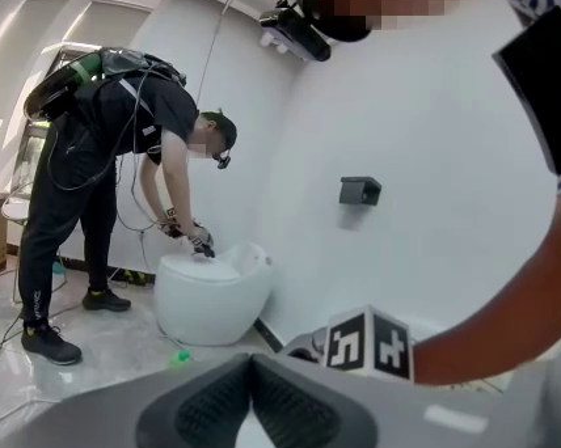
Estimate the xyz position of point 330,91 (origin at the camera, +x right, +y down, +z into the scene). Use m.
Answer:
(0.418, -1.045, 1.455)

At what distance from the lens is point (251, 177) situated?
181.3cm

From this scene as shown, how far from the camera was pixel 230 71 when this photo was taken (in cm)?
164.0

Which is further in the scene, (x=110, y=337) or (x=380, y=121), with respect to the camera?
(x=380, y=121)

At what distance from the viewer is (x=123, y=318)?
0.849 meters

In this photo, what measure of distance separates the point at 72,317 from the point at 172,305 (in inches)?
24.11

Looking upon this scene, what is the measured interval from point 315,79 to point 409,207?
1.516 meters

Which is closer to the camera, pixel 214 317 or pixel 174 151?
pixel 174 151

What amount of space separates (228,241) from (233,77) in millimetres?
1561

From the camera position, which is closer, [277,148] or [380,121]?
[380,121]

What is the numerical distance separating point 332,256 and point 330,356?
936 mm

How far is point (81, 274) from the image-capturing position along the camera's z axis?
1064 millimetres

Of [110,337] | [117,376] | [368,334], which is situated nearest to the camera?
[368,334]

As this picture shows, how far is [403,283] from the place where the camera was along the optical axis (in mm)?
754

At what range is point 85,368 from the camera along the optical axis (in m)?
0.423

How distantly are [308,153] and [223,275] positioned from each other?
1.070m

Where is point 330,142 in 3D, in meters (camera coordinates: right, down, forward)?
(0.346, -0.554, 1.327)

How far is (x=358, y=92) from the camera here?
1.224 metres

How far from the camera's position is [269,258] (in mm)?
1129

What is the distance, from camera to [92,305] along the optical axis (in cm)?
77.6

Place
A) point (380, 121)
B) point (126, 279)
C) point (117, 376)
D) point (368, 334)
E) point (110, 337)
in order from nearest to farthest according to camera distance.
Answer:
point (368, 334) < point (117, 376) < point (110, 337) < point (380, 121) < point (126, 279)

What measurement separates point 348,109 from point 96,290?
1.972 meters

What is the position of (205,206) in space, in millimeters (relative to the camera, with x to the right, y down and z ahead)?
(-641, -165, 1627)
